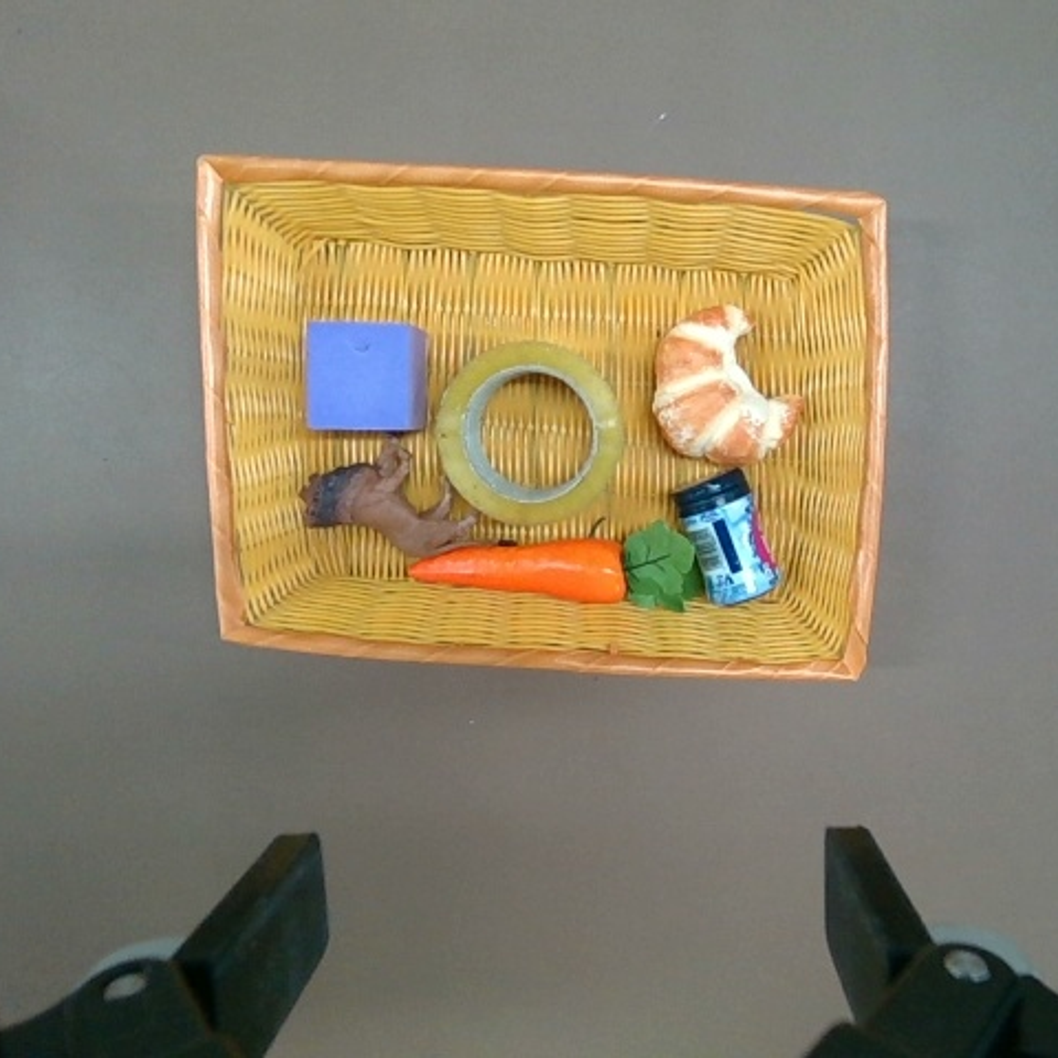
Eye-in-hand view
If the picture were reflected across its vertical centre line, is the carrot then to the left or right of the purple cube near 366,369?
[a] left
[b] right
[a]
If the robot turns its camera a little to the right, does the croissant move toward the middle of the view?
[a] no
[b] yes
[b]
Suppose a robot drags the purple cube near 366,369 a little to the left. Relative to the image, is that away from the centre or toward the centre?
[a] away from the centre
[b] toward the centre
[a]
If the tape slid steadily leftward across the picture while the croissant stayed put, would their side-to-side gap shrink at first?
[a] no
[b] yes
[a]
